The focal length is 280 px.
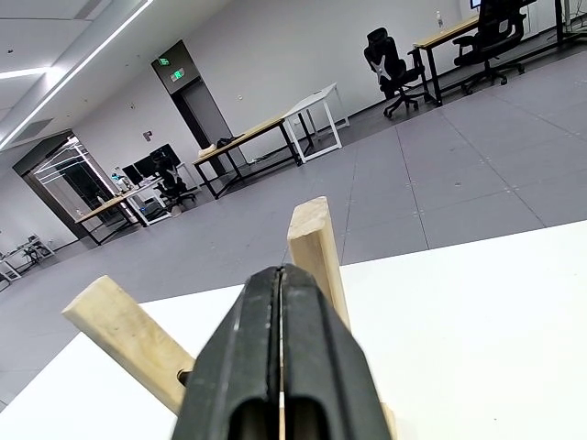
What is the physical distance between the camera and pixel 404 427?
0.255 metres

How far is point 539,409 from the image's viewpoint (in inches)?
8.55

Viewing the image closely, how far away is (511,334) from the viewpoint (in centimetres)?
27.2

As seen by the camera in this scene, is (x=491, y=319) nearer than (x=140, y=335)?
No

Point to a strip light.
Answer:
(75,71)

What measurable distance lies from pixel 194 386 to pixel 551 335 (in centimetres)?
33.2

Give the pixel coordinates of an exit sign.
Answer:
(164,61)

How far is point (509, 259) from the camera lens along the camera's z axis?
1.110ft

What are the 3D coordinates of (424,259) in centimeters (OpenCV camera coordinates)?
(19.4, 2.1, 39.8)

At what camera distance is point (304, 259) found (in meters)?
0.119

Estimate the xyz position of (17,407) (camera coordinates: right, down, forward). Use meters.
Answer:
(-0.591, 0.355, 0.590)

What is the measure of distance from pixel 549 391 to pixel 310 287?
0.277 metres

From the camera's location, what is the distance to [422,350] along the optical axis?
29.9 centimetres

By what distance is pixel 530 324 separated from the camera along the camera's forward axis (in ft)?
0.890

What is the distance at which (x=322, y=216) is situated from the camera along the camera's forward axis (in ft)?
0.403

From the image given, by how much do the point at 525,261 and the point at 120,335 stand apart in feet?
1.382

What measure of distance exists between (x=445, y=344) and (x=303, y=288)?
0.288 meters

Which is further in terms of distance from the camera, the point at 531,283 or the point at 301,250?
the point at 531,283

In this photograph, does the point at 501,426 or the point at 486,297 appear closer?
the point at 501,426
